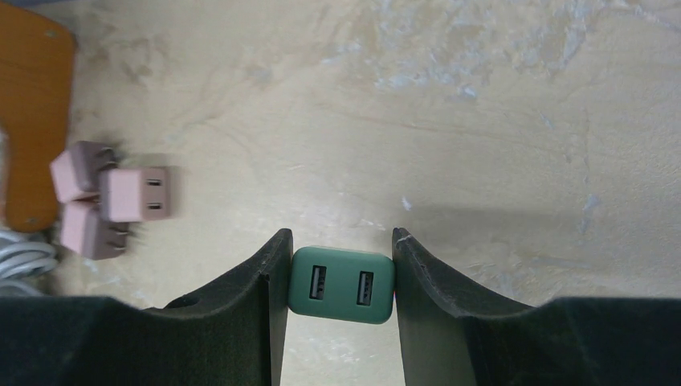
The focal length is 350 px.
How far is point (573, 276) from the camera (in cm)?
16.9
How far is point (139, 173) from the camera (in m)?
0.254
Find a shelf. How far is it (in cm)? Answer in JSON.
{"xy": [32, 121], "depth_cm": 30.2}
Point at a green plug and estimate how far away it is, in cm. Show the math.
Location: (342, 283)
Edges: (291, 278), (393, 291)
Size in the image = √((393 - 291)² + (291 - 278)²) = 103 px
Actual size ≈ 3.5 cm
Distance from the camera = focal length · actual size / size in the image = 350 · 3.5 / 103 = 11.9 cm
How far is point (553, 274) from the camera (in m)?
0.173
